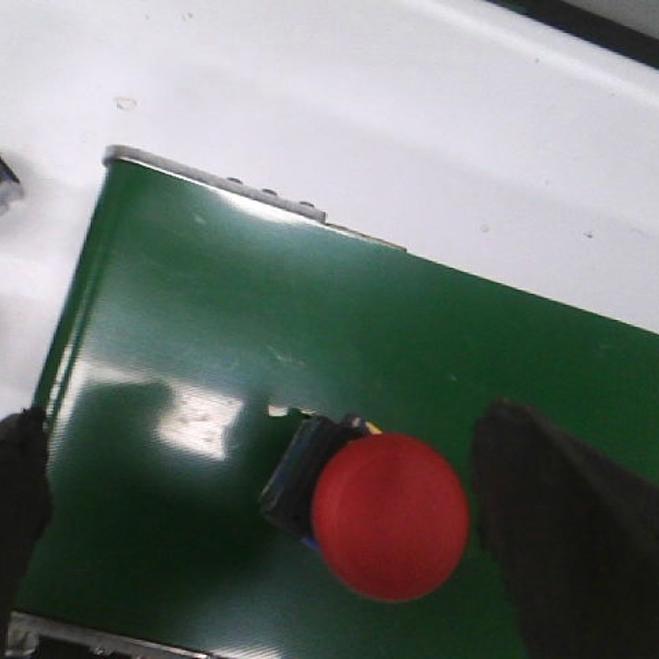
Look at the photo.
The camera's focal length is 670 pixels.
the red button at pixel [389, 511]_width:
0.037 m.
range to the red button at pixel [389, 511]:
0.159 m.
